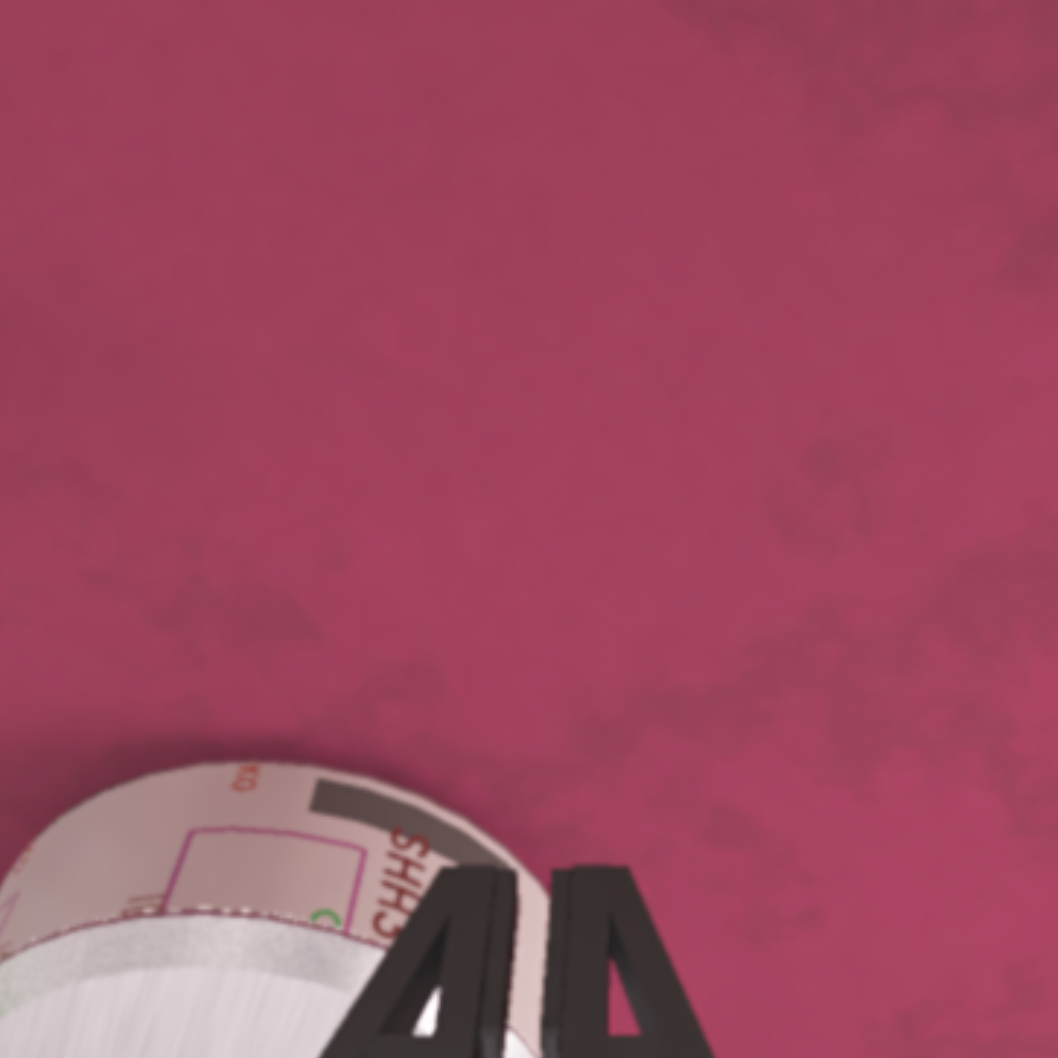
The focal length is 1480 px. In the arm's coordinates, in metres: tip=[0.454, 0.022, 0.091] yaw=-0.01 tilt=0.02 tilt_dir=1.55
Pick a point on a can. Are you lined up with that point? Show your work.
Can: pixel (211, 937)
Where the gripper would land: (572, 479)
Error right in the image ≈ -0.042 m
Error up in the image ≈ -0.041 m
Image right, in the arm's axes = (cos(yaw), sin(yaw)) = (cos(-0.01), sin(-0.01)) = (1.000, -0.010)
Image up, in the arm's axes = (-sin(yaw), cos(yaw)) = (0.010, 1.000)
Move = error right × image right + error up × image up = -0.042 × (1.000, -0.010) + (-0.041) × (0.010, 1.000) = (-0.042, -0.041) m
Target = tip + move = (0.454, 0.022) + (-0.042, -0.041) = (0.412, -0.019) m
Distance to move = √((-0.042)² + (-0.041)²) = 0.059 m
Lined up (within 0.02 m)? 0.059 ≥ 0.02, so no
